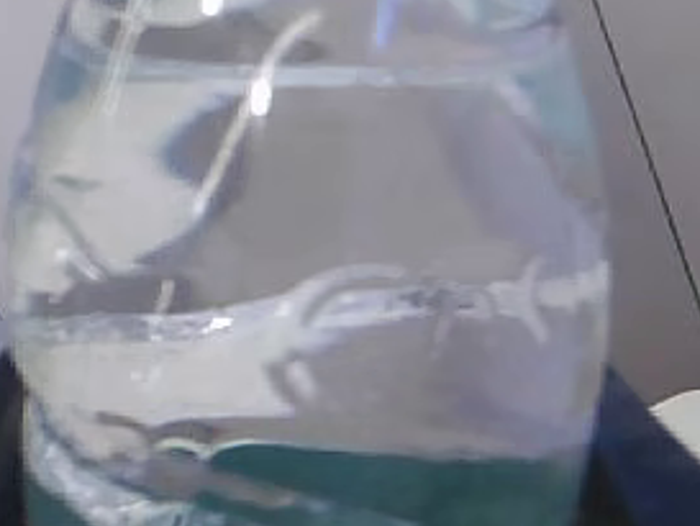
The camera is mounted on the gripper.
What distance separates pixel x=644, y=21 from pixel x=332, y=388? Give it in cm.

142.3

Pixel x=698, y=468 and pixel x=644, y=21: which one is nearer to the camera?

pixel x=698, y=468

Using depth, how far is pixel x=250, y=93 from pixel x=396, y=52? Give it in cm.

1.1

